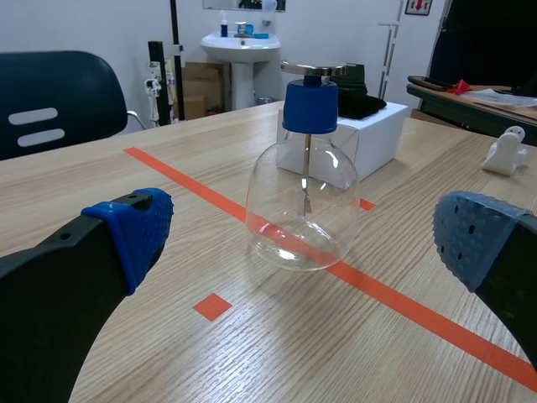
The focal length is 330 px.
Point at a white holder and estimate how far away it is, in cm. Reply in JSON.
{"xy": [506, 155], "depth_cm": 45.0}
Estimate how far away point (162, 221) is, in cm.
10.6
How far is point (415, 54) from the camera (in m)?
2.151
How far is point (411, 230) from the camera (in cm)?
33.2
